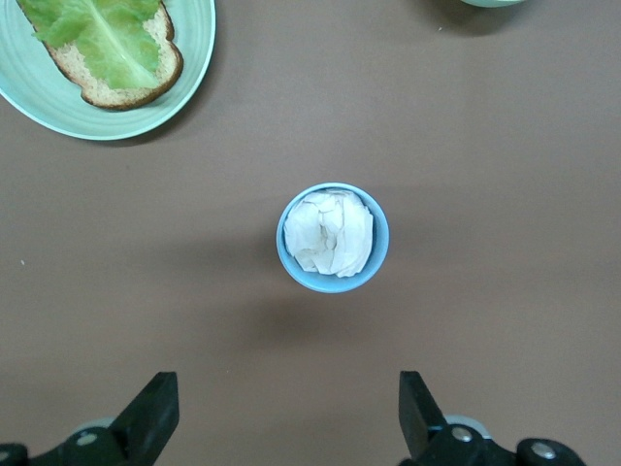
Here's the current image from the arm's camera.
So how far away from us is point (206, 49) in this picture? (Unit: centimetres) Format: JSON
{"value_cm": 31.6}

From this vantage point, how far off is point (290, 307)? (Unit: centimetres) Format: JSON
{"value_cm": 38.1}

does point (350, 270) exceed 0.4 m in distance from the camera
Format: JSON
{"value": false}

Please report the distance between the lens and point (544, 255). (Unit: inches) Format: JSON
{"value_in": 15.2}

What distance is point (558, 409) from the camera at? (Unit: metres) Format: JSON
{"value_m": 0.421}

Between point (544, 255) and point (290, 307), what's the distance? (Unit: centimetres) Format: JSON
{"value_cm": 26.7}

